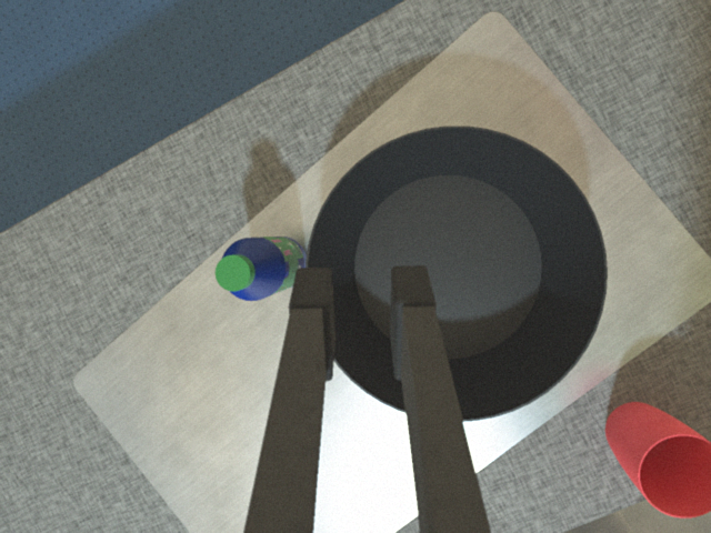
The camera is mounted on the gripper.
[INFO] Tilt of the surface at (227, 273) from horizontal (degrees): 0
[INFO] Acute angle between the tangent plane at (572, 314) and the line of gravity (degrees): 13
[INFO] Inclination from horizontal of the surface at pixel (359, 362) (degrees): 79
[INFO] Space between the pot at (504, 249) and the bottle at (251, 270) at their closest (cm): 2.3
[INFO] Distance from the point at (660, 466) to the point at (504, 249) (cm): 26.4
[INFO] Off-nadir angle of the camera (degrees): 8
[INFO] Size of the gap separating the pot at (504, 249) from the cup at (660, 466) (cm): 9.5
